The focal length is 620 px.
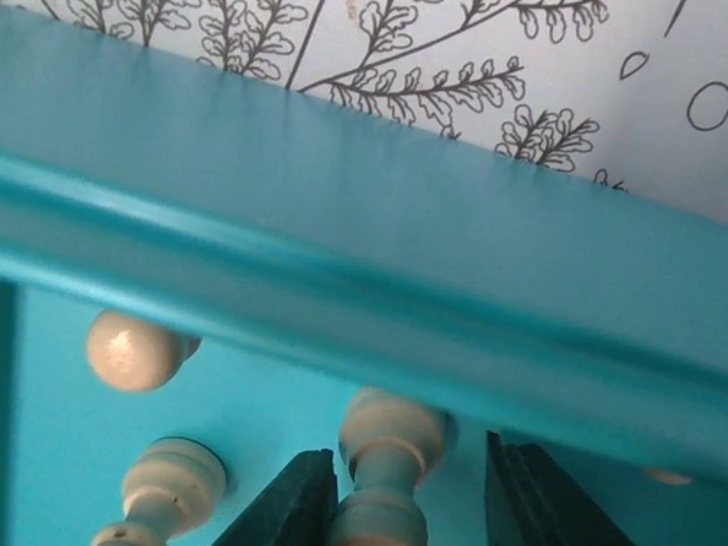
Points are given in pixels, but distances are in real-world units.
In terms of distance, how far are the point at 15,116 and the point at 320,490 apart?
0.174ft

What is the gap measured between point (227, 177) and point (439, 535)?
0.284 feet

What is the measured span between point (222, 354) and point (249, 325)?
7.2 cm

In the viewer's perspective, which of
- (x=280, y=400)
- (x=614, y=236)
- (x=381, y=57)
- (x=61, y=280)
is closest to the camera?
(x=61, y=280)

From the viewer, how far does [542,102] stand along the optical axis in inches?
3.22

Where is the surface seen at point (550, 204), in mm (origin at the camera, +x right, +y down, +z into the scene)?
(20, -7, 65)

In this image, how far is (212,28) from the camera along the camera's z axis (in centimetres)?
8.6

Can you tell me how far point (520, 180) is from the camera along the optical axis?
7.2 centimetres

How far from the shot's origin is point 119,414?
0.112 meters

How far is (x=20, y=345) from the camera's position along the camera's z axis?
10.9 cm

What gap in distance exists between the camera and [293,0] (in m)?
0.082

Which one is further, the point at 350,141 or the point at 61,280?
the point at 350,141

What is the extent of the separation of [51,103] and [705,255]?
0.210 ft

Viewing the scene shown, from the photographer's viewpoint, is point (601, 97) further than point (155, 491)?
No

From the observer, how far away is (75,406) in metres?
0.112

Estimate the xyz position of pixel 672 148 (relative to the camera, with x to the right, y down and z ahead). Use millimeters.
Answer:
(42, -17, 81)

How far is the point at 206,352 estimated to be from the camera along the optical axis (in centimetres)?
10.4

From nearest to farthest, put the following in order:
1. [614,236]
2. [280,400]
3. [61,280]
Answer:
[61,280], [614,236], [280,400]

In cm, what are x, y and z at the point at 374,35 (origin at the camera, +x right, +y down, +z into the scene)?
(0.1, -3.2, 8.2)

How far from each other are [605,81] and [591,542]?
56 mm

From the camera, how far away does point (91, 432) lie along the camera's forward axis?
0.375 feet

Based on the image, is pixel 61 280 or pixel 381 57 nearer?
pixel 61 280
